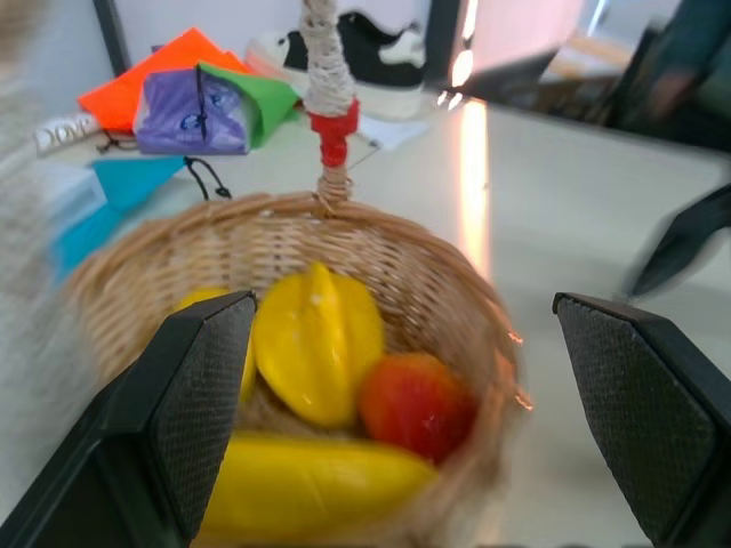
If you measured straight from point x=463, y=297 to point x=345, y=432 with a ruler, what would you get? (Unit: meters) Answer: 0.091
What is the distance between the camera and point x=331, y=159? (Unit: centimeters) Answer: 23.8
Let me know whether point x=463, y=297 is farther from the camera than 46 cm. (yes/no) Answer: no
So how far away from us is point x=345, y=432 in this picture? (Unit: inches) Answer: 9.1
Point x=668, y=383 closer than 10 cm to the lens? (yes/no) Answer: yes
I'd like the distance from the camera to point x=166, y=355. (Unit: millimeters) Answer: 67
